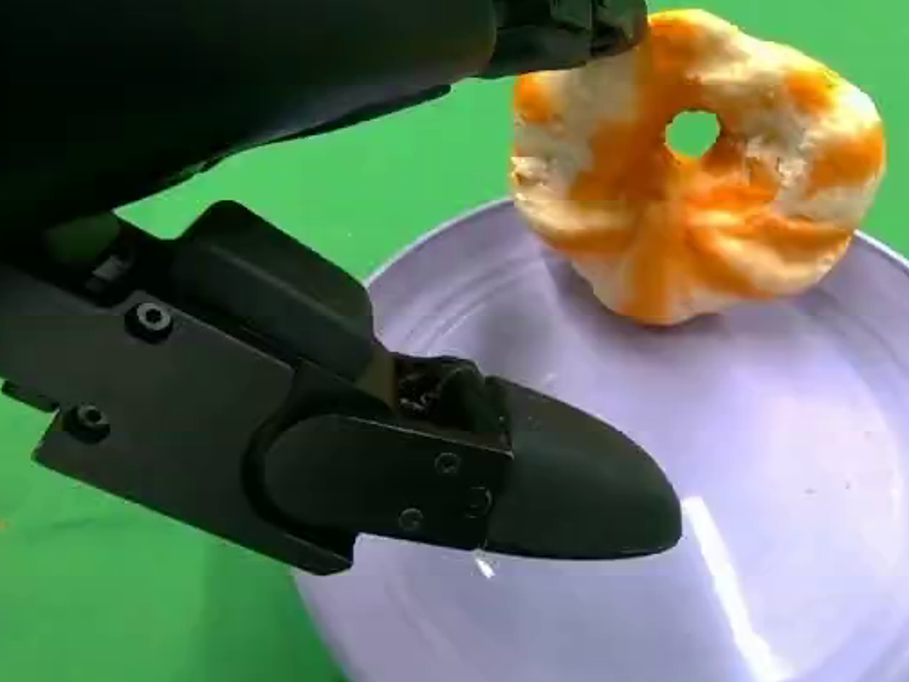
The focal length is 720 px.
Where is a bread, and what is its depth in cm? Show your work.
Position in the image: (698, 170)
Opposite edges: (515, 206), (879, 114)
Size in the image = √((879 - 515)² + (206 - 114)²) = 375 px
Physical size ≈ 9.6 cm
Depth = focal length · physical size / size in the image = 720 · 9.6 / 375 = 18.4 cm
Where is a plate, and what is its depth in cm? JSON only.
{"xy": [861, 549], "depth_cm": 17.6}
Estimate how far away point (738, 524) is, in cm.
18.5
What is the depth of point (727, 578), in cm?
17.5
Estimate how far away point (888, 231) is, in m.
0.267
